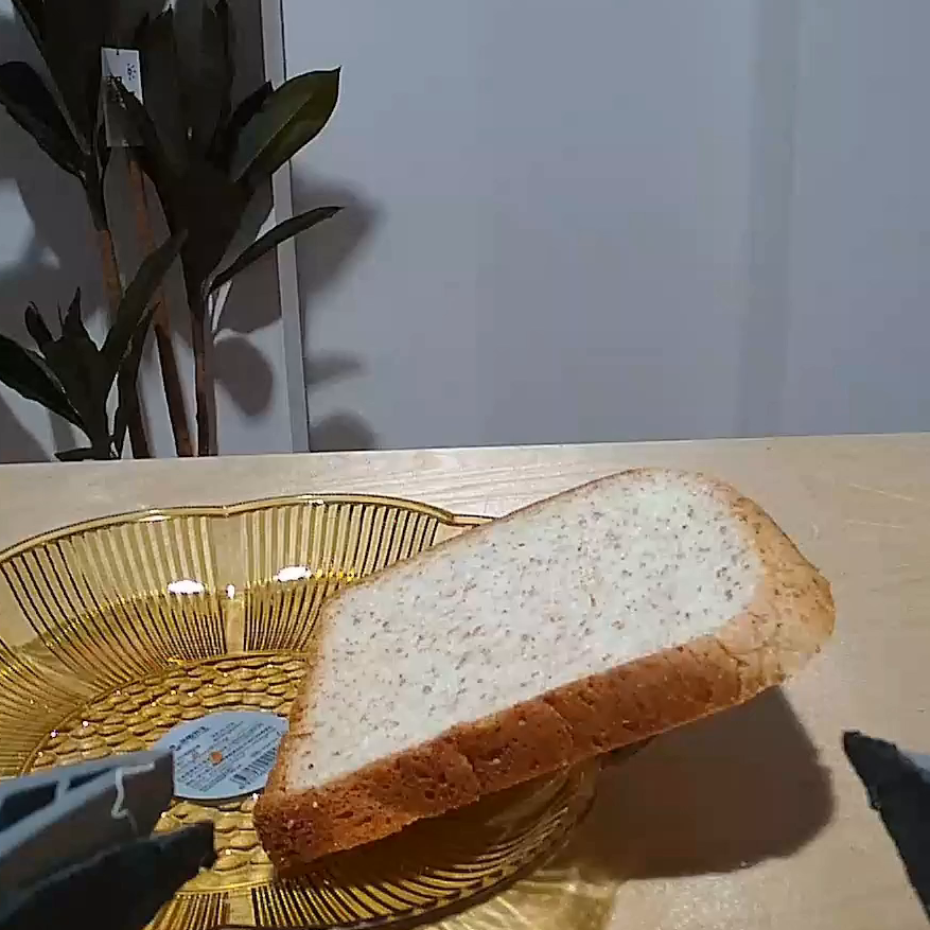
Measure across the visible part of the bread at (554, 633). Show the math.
True span ~ 12.8 cm
Opposite edges: (289, 733), (793, 545)
Span in pixels = sqrt((793 - 289)**2 + (733 - 545)**2) = 538 px
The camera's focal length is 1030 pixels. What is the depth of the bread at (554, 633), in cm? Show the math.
Distance from the camera = focal length * true span / span in pixels = 1030 * 12.8 / 538 = 24.5 cm
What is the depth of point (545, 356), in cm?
181.5
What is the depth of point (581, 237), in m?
1.76
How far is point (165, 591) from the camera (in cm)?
33.2
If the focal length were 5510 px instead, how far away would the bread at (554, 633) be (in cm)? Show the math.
Distance from the camera = focal length * true span / span in pixels = 5510 * 12.8 / 538 = 131.1 cm
